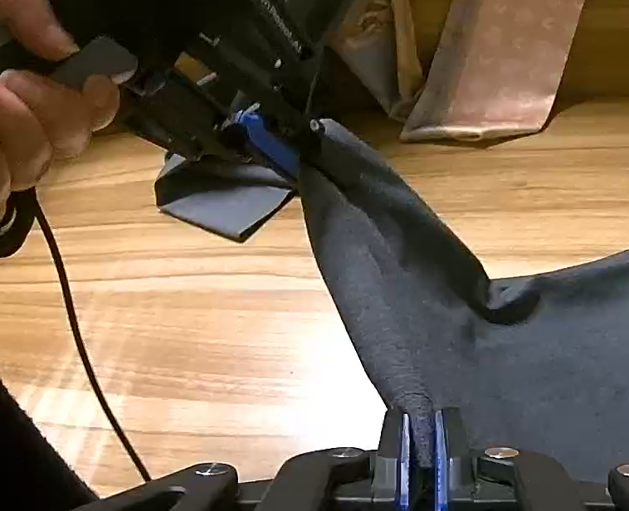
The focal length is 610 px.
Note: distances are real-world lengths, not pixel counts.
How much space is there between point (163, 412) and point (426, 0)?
43.0cm

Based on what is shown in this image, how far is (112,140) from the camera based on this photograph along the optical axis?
2.380 ft

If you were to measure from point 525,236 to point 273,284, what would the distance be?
189 mm

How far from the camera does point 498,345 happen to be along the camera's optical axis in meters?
0.364

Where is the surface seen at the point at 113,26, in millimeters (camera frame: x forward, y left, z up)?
(227, 83, 91)

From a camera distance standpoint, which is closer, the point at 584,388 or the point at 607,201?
the point at 584,388

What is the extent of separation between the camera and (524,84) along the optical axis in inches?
21.24

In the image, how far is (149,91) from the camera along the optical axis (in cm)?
25.9

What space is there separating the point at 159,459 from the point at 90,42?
0.822 feet

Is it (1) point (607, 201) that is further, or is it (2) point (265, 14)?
(1) point (607, 201)

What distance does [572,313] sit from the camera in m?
0.368

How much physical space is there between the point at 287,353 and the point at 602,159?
1.024ft

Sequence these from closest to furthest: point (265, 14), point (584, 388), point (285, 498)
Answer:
1. point (285, 498)
2. point (265, 14)
3. point (584, 388)

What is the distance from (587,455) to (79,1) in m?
0.324

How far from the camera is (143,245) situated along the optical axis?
0.539m

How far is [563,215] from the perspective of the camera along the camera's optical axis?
44.0 cm

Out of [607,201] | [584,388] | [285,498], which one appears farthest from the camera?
[607,201]

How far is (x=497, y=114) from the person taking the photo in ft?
1.796

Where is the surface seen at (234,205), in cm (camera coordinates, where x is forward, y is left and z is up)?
(53.4, 7.0, 4.3)

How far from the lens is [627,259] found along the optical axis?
380mm

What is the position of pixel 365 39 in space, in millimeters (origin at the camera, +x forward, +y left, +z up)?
(567, -44, 208)

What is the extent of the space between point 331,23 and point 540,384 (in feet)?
1.148

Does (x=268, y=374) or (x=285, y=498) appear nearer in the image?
(x=285, y=498)
